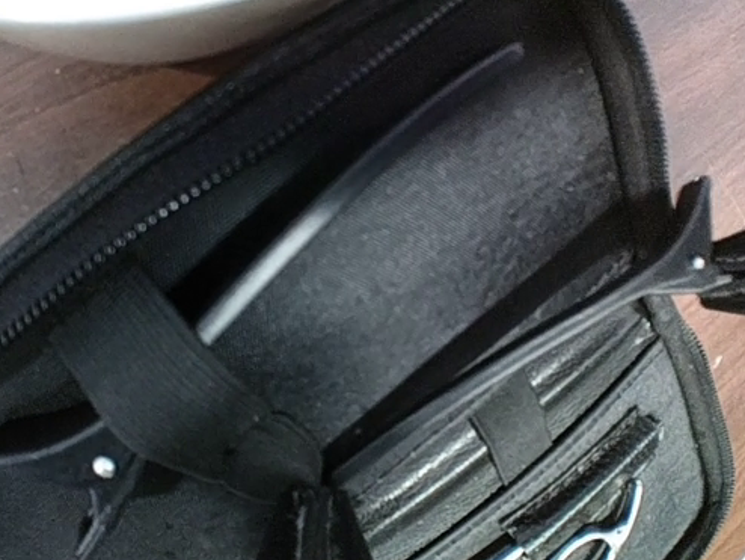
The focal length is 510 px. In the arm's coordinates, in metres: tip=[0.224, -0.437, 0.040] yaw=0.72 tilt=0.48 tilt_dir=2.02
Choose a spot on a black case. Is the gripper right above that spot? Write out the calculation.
Black case: pixel (534, 196)
Going straight down, the gripper lands at: (299, 463)
Offset right in the image ≈ 0.052 m
Offset up in the image ≈ 0.066 m
Image right, in the arm's axes = (cos(yaw), sin(yaw)) = (cos(0.72), sin(0.72)) = (0.752, 0.659)
Image up, in the arm's axes = (-sin(yaw), cos(yaw)) = (-0.659, 0.752)
Move = offset right * image right + offset up * image up = 0.052 * (0.752, 0.659) + 0.066 * (-0.659, 0.752) = (-0.004, 0.084) m
Goal = tip + move = (0.224, -0.437) + (-0.004, 0.084) = (0.220, -0.353) m
Distance to move = sqrt((-0.004)^2 + 0.084^2) = 0.084 m
Lined up (within 0.02 m)? 0.084 >= 0.02, so no
